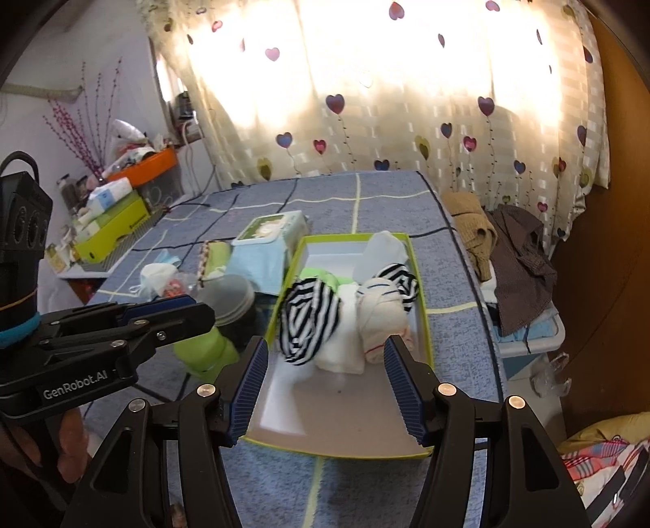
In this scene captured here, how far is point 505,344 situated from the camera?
537 mm

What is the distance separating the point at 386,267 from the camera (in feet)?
0.889

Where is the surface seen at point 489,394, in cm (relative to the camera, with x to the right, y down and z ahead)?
(15.3, 11.0, 17.6)

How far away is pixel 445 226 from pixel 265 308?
0.997 ft

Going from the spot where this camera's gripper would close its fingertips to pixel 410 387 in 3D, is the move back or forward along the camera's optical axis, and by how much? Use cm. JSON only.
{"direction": "back", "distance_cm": 4.9}

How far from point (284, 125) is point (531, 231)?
2.869 ft

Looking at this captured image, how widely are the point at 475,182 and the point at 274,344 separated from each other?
30.85 inches

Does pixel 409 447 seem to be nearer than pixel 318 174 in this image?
Yes

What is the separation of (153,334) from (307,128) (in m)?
0.698

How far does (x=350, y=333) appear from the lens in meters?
0.231

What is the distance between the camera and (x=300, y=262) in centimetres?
34.4

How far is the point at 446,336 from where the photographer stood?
0.239m

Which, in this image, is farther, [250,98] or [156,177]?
[156,177]

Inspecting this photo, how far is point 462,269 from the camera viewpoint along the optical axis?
294mm

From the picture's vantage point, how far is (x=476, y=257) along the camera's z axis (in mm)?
488

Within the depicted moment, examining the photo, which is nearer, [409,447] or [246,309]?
[409,447]

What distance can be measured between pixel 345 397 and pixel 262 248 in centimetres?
19.6

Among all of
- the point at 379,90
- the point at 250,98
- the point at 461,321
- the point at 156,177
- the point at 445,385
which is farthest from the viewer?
the point at 156,177

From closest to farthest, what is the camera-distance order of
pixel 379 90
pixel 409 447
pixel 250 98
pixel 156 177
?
pixel 409 447, pixel 379 90, pixel 250 98, pixel 156 177

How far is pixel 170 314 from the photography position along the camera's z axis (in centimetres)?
12.0

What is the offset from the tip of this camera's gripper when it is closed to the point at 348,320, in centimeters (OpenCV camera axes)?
(2.2, 0.7, 11.0)

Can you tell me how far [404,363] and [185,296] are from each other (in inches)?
5.89

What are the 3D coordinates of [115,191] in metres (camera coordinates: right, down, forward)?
(-0.655, -0.266, 0.549)

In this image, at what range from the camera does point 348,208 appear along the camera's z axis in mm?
482

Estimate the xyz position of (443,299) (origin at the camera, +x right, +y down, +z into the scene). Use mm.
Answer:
(143, 28, 275)

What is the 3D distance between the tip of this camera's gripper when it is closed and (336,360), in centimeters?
9.6

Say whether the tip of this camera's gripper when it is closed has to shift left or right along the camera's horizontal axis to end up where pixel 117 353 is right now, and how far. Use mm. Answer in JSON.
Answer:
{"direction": "left", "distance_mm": 84}
